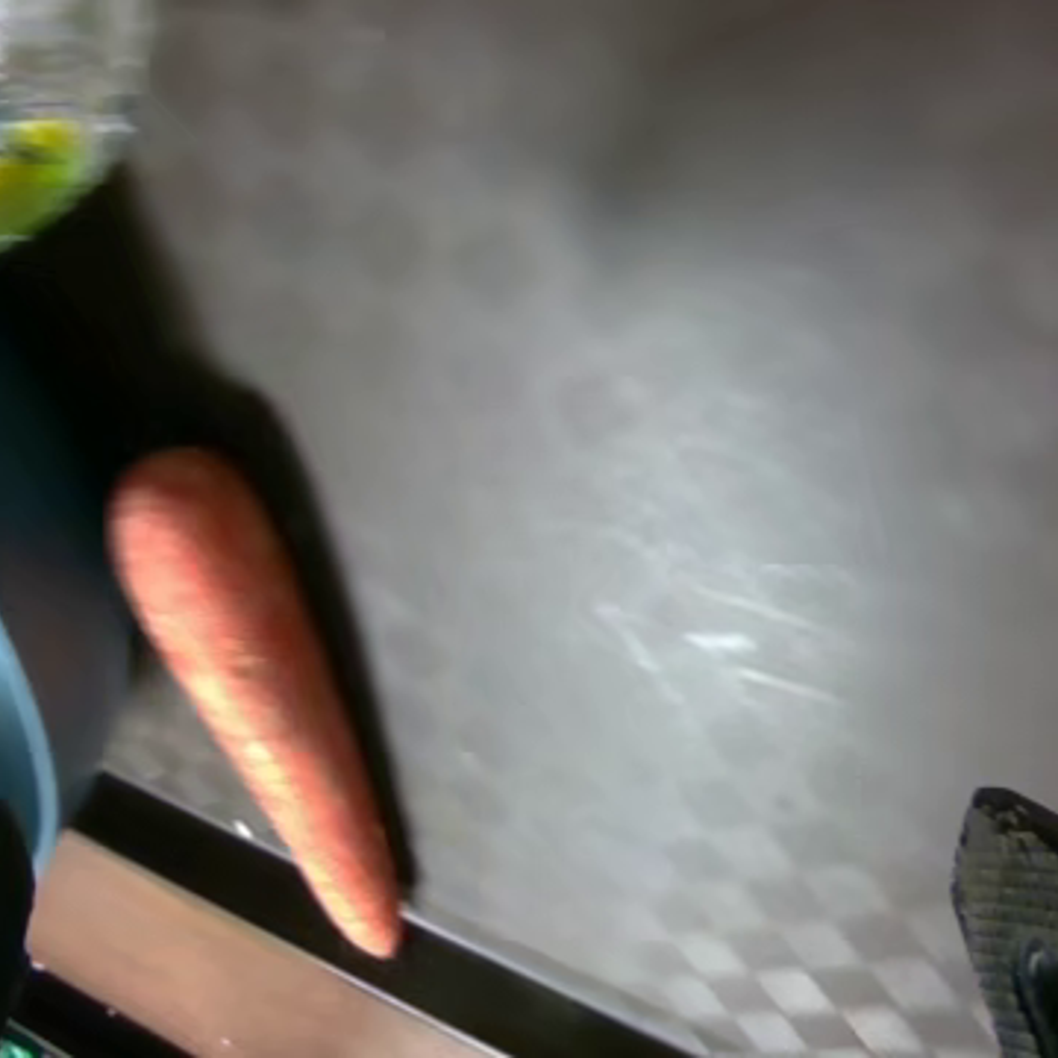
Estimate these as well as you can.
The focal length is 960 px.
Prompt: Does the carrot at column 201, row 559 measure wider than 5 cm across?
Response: No.

